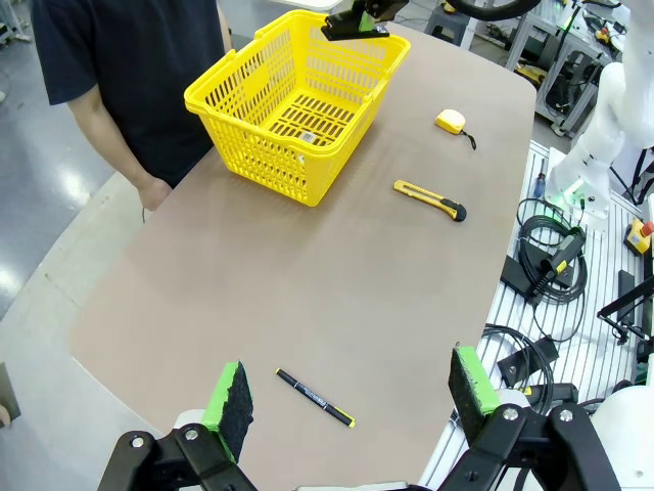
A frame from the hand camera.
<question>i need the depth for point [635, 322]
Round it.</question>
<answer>0.72 meters</answer>
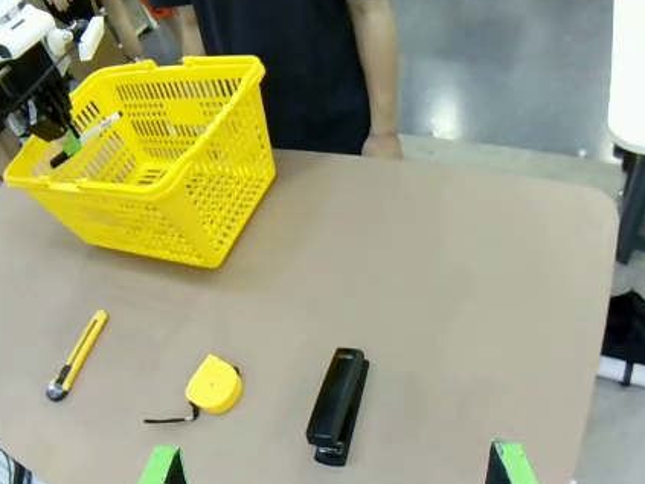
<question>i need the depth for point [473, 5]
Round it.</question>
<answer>2.88 meters</answer>
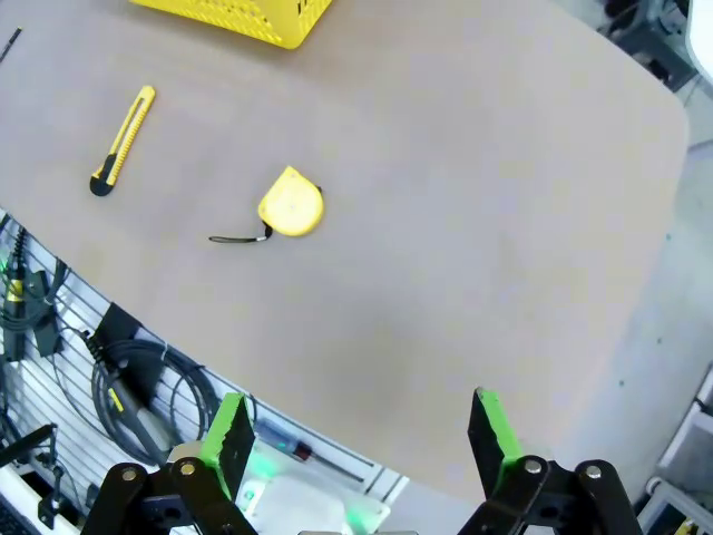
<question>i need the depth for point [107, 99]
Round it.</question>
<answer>0.41 meters</answer>
